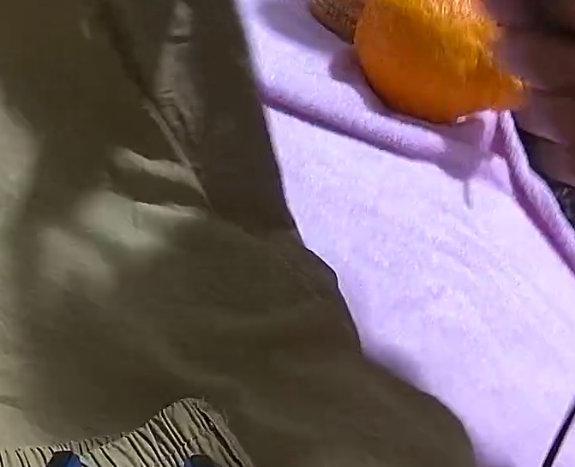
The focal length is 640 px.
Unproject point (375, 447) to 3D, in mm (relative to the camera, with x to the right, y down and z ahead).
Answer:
(27, 60, 177)

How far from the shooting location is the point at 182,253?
0.210 metres

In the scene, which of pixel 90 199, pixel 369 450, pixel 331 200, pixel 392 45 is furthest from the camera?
pixel 392 45

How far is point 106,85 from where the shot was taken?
218mm

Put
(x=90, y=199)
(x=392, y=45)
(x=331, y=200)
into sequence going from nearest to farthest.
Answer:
(x=90, y=199)
(x=331, y=200)
(x=392, y=45)

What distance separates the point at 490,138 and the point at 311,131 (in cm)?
13.6

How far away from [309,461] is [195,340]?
0.052 meters

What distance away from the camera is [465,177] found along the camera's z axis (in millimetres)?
371

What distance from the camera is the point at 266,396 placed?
187mm

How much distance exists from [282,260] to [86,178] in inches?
2.89

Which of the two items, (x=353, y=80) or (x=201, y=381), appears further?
(x=353, y=80)

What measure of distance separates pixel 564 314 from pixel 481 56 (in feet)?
0.483

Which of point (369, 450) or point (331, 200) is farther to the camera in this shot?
point (331, 200)

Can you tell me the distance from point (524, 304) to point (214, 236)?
0.179 meters

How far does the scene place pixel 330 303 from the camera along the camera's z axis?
0.214 m

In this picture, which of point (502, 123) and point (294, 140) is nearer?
point (294, 140)

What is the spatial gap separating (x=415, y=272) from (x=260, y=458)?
146 mm

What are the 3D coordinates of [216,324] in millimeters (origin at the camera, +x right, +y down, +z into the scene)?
(-22, 28, 198)

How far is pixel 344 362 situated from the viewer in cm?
20.4

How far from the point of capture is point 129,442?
0.503 ft

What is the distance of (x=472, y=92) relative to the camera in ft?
1.174

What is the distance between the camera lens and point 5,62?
0.208 m

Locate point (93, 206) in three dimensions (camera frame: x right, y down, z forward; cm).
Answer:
(-6.5, -1.0, 21.0)
